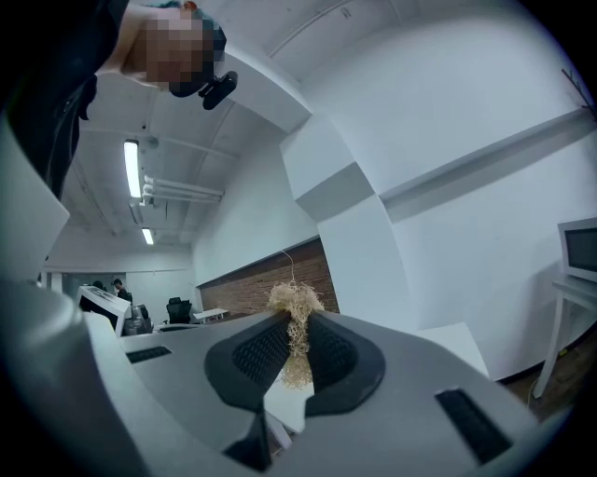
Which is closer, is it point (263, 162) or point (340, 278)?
point (340, 278)

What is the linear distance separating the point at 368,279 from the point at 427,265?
341 mm

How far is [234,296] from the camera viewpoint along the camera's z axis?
2.01m

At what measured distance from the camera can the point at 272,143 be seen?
1284 millimetres

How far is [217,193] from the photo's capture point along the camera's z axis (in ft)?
6.83

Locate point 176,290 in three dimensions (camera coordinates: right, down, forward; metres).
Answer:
(-3.545, 1.487, 3.136)

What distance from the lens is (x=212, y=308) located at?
9.396ft

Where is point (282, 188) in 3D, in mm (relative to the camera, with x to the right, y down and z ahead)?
(-154, -425, 1153)

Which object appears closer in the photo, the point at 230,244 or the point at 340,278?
the point at 340,278

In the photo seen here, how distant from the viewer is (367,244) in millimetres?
660

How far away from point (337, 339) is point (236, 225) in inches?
71.96

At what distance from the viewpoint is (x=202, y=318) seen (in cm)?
190.1

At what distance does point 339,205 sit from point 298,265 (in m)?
0.66

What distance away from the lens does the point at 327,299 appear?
101.8cm

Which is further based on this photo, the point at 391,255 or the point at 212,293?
the point at 212,293

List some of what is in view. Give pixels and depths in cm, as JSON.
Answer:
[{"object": "scrubber", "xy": [297, 327], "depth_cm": 9.4}]

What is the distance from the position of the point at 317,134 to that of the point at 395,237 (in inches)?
26.93

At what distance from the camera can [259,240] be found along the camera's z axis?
4.392 feet
